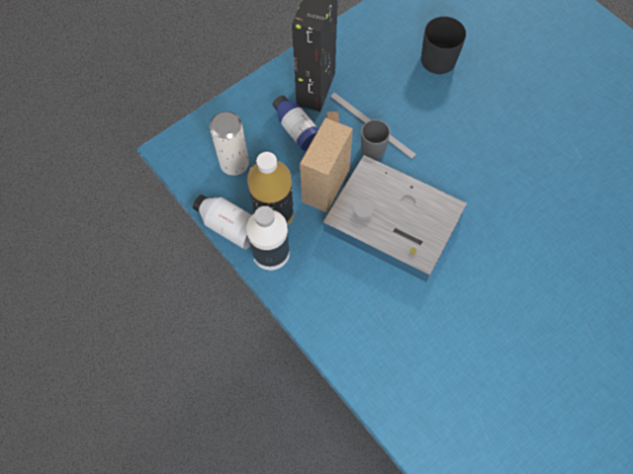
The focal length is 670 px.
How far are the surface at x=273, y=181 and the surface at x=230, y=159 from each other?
About 15.4 centimetres.
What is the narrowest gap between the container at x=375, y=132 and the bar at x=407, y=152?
About 0.8 centimetres.
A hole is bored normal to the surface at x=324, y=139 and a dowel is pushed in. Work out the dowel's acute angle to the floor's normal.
About 0°.
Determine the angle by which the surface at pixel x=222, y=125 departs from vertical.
About 90°.
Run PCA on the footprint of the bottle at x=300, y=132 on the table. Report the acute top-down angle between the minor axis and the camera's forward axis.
About 55°.
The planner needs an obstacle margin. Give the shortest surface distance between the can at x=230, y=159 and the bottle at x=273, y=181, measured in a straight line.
About 6.4 centimetres.
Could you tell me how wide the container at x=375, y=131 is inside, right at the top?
About 4.8 centimetres.
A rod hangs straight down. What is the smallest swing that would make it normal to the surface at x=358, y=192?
About 0°.
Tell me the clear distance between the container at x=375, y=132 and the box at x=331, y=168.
About 3.8 centimetres.
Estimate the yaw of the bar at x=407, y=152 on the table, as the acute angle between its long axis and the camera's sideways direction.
About 43°.
